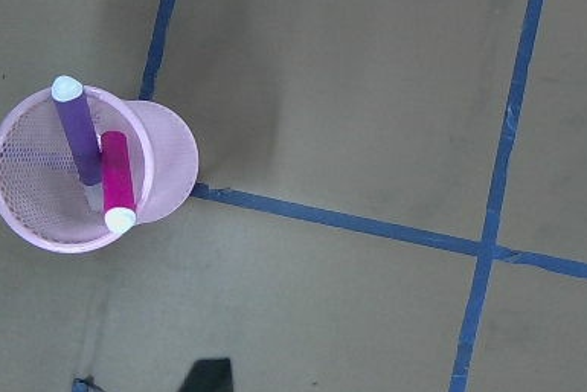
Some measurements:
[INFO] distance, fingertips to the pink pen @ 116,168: 11.2 inches
